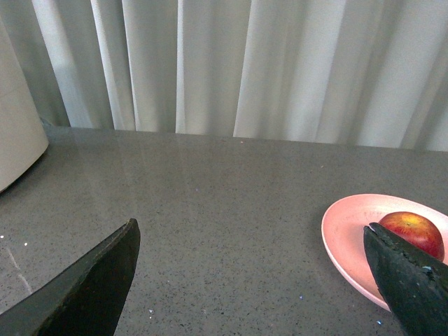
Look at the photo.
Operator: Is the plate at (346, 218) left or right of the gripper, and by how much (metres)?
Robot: right: 0.191
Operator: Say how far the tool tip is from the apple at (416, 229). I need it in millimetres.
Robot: 339
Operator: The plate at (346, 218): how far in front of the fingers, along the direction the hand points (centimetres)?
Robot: 27.7
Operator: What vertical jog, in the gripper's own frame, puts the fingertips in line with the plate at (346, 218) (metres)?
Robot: down: 0.223
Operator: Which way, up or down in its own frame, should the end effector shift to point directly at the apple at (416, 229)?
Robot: down
